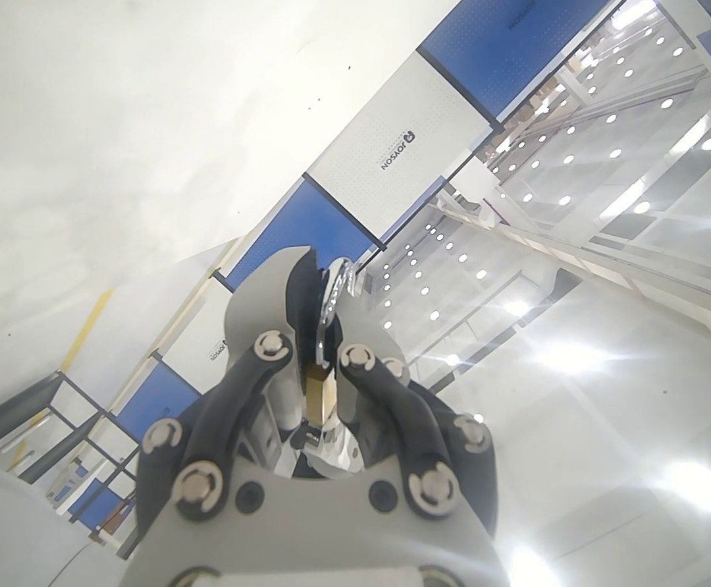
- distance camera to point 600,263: 508.3 cm
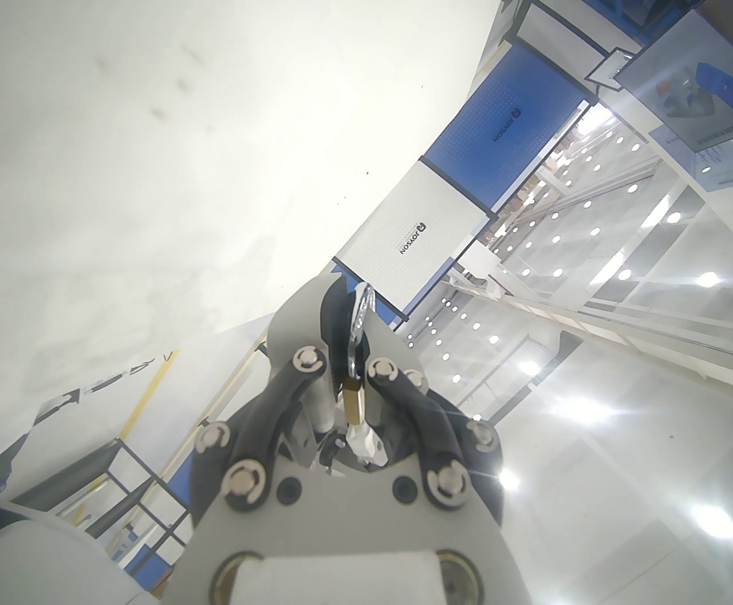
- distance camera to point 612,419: 405.2 cm
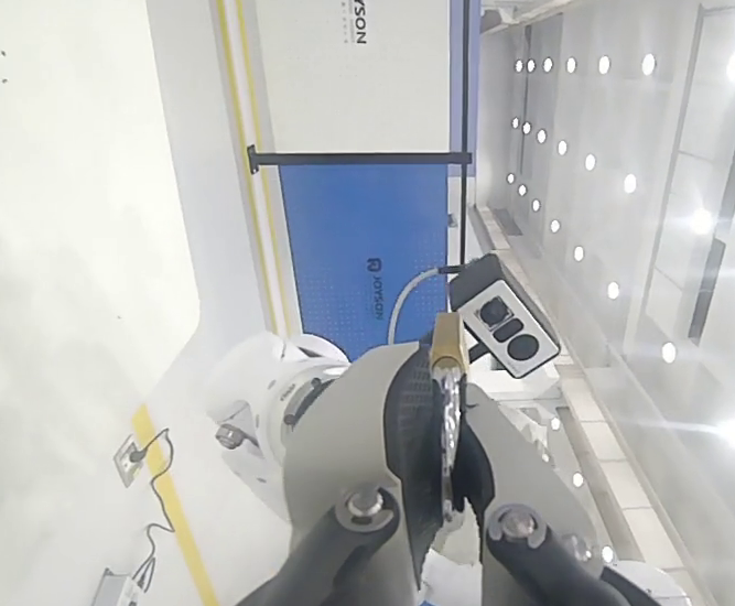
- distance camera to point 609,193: 772.6 cm
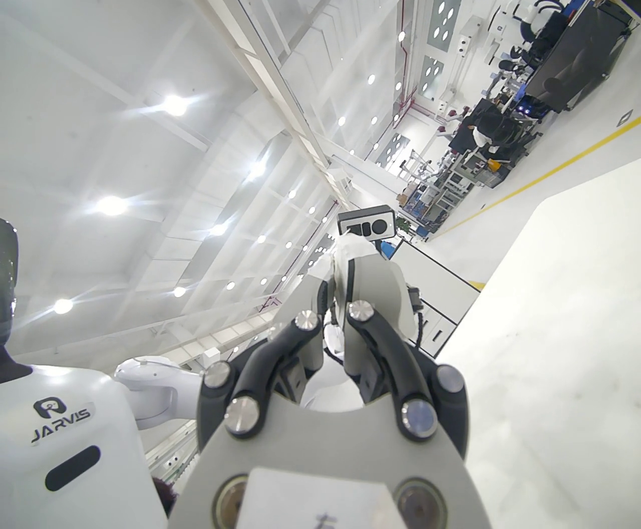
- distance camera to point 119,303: 357.0 cm
